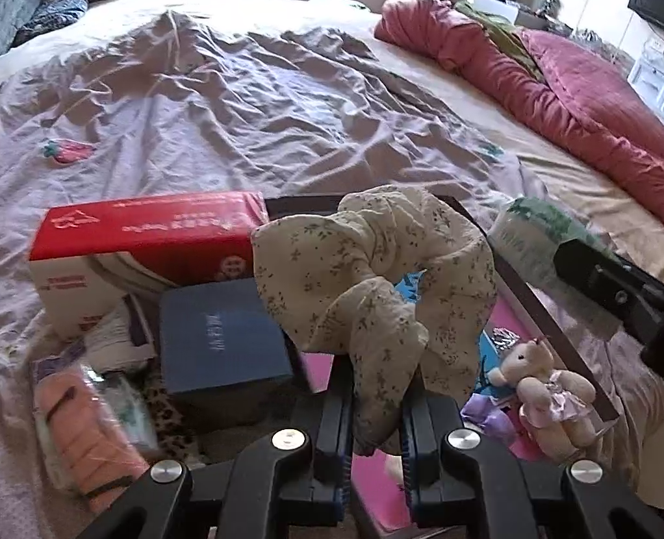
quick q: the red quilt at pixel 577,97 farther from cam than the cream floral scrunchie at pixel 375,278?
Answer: yes
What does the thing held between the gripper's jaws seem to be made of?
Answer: Soft fabric
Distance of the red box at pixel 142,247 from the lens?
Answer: 0.236 m
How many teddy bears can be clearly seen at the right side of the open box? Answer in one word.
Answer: One
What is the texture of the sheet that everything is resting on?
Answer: Wrinkled and creased
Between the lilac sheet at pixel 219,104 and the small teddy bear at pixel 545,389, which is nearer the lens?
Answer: the small teddy bear
